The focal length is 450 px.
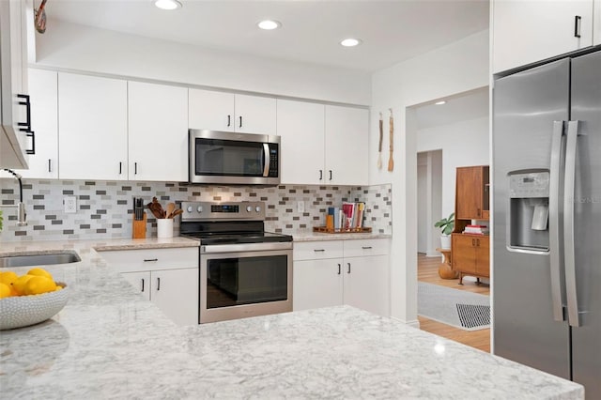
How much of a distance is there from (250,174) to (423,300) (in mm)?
2755

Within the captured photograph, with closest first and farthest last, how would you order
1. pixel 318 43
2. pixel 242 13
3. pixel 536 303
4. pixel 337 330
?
pixel 337 330
pixel 536 303
pixel 242 13
pixel 318 43

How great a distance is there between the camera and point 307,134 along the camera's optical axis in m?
4.04

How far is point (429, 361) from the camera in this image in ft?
2.77

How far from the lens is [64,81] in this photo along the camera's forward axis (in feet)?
10.2

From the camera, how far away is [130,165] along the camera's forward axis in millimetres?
3311

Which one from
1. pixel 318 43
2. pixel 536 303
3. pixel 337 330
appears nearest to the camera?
pixel 337 330

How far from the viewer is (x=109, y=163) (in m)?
3.24

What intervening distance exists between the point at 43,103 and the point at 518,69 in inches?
117

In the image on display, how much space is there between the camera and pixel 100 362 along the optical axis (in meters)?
0.79

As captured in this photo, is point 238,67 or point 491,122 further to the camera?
point 238,67

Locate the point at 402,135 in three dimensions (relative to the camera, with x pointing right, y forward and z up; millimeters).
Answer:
(906, 3977, 572)

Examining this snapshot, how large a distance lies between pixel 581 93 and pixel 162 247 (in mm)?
2602

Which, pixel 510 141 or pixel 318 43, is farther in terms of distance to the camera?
pixel 318 43

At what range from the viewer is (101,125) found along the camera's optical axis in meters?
3.22

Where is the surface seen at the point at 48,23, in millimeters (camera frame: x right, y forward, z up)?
(-1718, 3047, 1206)

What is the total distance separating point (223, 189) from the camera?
395 centimetres

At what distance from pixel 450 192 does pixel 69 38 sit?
20.7 ft

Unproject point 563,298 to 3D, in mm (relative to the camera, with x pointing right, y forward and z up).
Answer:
(1213, 2059, -452)

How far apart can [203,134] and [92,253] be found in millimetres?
1307

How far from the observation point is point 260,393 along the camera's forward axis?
67 cm

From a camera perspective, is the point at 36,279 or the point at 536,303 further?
the point at 536,303

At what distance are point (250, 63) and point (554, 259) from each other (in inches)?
107
